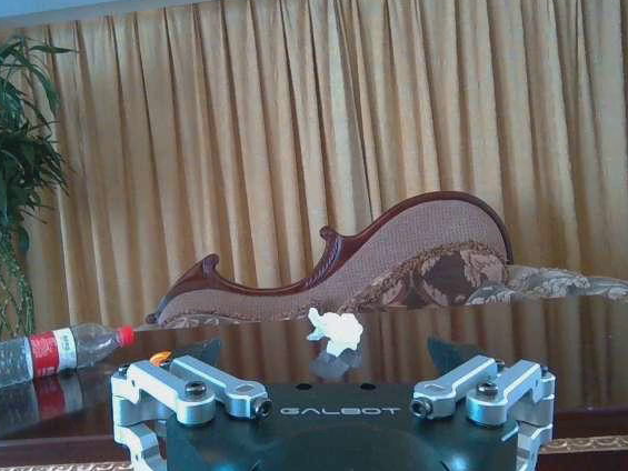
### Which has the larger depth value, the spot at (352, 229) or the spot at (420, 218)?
the spot at (352, 229)

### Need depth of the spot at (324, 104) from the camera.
2.48 m

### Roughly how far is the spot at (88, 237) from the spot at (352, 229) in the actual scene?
1.59 m

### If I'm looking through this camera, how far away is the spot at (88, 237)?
2.59 m

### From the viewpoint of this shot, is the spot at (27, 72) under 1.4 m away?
nope

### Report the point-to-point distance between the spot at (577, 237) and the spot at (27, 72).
3.22 m

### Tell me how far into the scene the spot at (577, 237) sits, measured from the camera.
2.39 m

